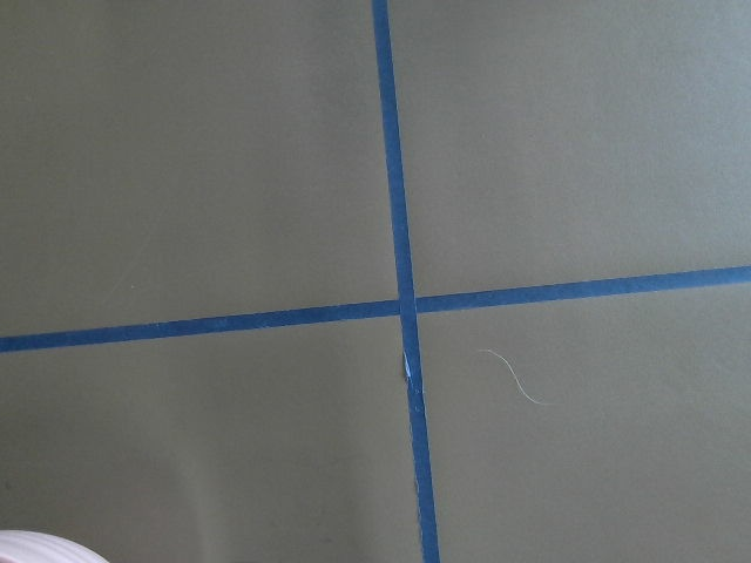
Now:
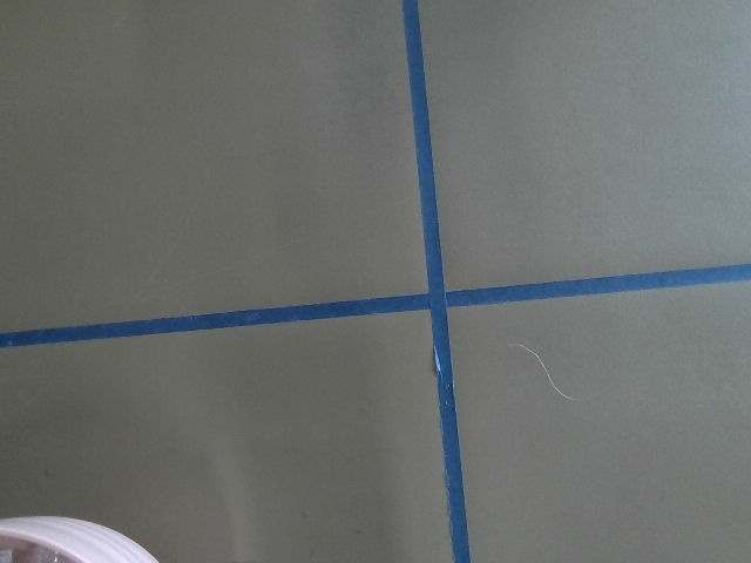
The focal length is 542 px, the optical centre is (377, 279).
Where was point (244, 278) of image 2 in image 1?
[212, 284]
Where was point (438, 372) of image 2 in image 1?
[408, 378]
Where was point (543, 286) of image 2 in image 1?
[512, 292]
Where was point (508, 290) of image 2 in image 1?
[477, 296]
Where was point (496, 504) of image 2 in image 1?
[466, 510]
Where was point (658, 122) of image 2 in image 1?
[623, 130]
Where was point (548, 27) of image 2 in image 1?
[516, 36]
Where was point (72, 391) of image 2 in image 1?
[34, 400]
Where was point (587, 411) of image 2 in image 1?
[555, 415]
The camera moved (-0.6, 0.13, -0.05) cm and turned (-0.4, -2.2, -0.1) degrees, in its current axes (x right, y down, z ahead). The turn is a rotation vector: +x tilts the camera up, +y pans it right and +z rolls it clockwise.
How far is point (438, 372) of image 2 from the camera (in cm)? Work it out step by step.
Match in image 1: (408, 378)
Lens distortion: small
With the camera's turn undone = (408, 378) rotated by (0.4, 2.2, 0.1) degrees = (429, 374)
Disparity in x = 429 - 438 = -9 px, too small to triangulate
Estimated depth ≈ 34.2 cm
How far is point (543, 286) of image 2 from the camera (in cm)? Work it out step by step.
Match in image 1: (512, 292)
Lens distortion: small
With the camera's turn undone = (512, 292) rotated by (0.4, 2.2, 0.1) degrees = (534, 289)
Disparity in x = 534 - 543 = -9 px, too small to triangulate
Estimated depth ≈ 34.1 cm
